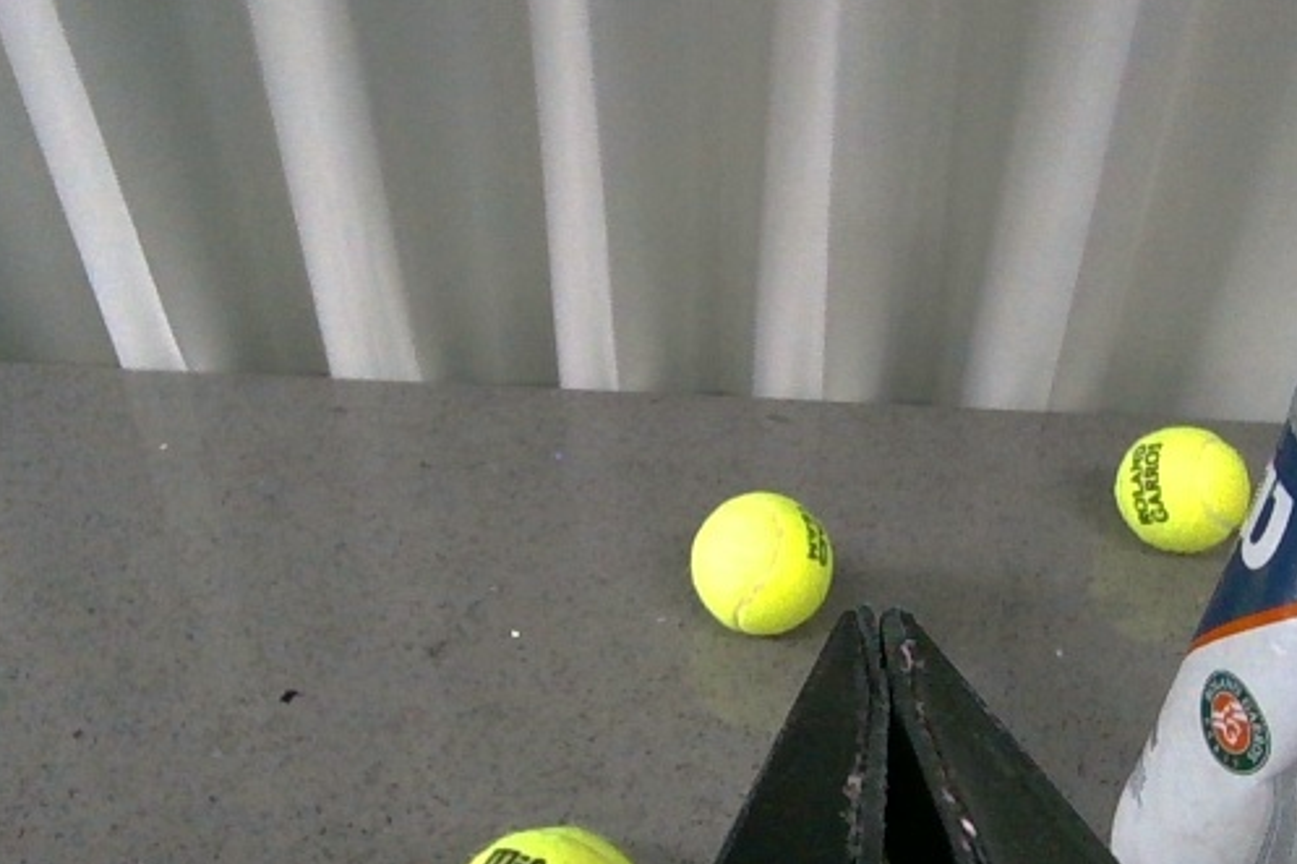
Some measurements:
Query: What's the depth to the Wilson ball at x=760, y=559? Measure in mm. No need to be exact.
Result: about 472 millimeters
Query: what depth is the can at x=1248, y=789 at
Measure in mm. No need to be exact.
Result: about 317 millimeters
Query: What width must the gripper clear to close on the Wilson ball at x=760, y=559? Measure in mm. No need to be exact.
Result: about 66 millimeters
